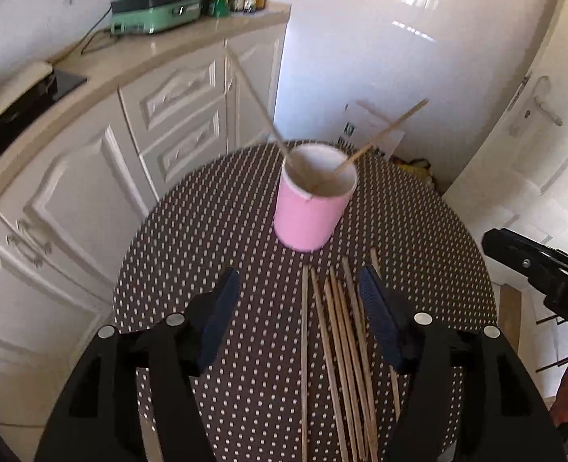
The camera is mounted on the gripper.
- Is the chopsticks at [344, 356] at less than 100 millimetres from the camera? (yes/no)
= No
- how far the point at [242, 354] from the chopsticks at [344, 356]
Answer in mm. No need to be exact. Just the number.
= 111
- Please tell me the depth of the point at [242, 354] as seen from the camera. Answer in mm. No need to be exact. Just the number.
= 243
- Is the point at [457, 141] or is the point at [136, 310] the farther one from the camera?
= point at [457, 141]
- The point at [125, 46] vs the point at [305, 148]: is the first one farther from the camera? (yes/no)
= Yes
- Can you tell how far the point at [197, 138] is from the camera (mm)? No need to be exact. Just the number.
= 800
